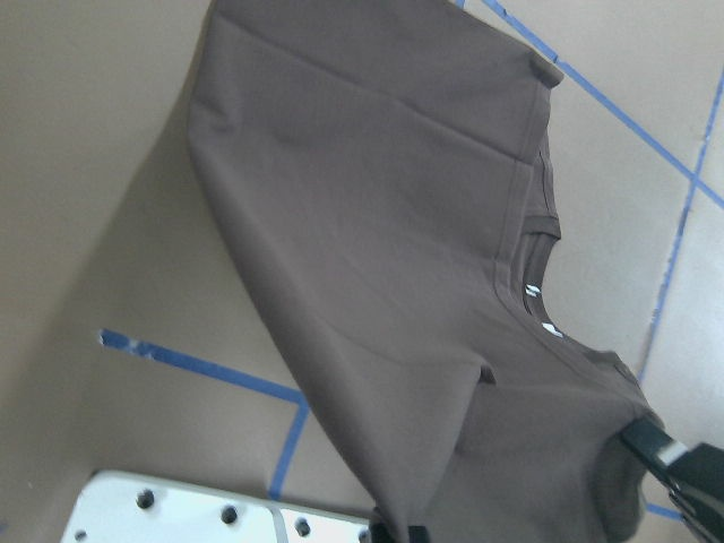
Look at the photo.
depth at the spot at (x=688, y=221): 61.5 centimetres.
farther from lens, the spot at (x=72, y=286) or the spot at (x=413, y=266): The spot at (x=413, y=266).
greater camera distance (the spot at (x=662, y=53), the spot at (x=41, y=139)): The spot at (x=662, y=53).
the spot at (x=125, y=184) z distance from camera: 35.0 centimetres.
